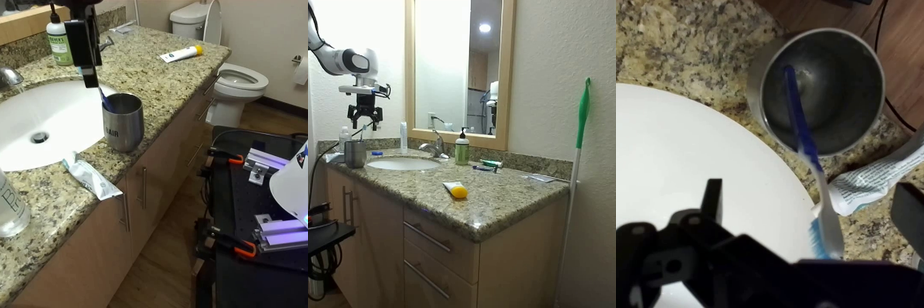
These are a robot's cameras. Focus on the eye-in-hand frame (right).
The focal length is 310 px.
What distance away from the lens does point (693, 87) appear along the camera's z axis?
301 mm

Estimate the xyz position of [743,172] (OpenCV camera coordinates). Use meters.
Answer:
(-0.028, 0.020, 0.334)

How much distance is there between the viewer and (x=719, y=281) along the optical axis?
9.5 cm

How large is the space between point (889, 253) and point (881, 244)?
0.017 metres

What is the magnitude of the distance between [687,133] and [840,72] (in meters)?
0.161

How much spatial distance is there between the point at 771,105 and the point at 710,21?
0.336ft

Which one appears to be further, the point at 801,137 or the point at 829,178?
the point at 829,178

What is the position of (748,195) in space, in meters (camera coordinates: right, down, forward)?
(-0.024, 0.045, 0.342)

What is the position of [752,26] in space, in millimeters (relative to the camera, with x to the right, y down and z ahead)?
(-17, -117, 288)

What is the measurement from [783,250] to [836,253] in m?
0.228

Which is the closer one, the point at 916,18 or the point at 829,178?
the point at 829,178

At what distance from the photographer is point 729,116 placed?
1.020 ft

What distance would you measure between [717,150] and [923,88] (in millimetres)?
1185

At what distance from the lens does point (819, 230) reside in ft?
0.499

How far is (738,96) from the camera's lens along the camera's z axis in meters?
0.304

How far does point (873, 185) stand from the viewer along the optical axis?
0.309m

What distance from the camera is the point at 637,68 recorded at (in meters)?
0.292

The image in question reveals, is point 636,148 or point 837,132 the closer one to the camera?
point 837,132

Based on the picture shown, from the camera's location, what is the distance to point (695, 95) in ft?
0.995

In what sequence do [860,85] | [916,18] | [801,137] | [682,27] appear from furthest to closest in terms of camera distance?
1. [916,18]
2. [682,27]
3. [860,85]
4. [801,137]

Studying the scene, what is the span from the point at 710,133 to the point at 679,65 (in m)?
0.072

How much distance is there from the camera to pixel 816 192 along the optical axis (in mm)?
340

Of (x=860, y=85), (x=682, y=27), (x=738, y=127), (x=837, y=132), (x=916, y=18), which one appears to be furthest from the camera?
(x=916, y=18)
